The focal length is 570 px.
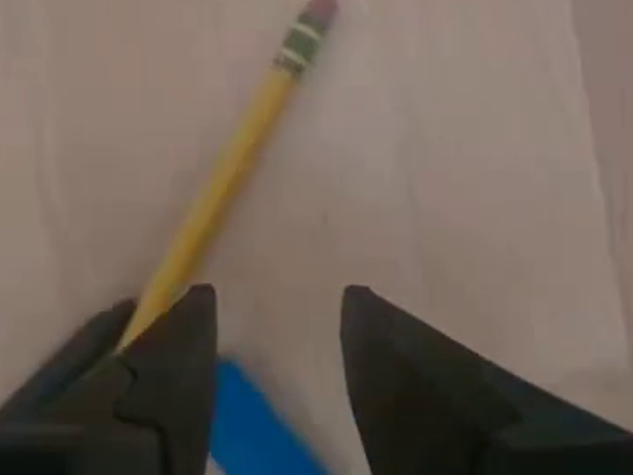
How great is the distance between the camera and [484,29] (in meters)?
0.150

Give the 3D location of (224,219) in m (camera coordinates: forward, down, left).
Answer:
(0.147, -0.005, 0.024)

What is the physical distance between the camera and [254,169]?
0.481 ft

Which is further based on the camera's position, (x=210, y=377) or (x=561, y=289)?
(x=561, y=289)

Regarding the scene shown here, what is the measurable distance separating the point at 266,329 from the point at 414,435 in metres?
0.076

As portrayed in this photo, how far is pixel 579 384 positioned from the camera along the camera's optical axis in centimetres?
16.0

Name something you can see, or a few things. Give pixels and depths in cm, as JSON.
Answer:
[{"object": "blue block", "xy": [268, 467], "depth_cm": 14.7}]

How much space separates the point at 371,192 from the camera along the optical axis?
0.494 feet

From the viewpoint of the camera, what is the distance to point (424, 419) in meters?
0.076

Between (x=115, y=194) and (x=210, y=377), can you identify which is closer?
(x=210, y=377)

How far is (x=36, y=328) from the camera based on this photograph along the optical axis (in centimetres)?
14.3

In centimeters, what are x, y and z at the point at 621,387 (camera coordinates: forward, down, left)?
(16.1, 3.8, -7.7)

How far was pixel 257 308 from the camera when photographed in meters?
0.149

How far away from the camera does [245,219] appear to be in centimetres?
14.7

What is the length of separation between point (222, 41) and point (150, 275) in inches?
2.46

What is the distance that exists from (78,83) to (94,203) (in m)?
0.031

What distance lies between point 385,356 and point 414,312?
6.9 centimetres
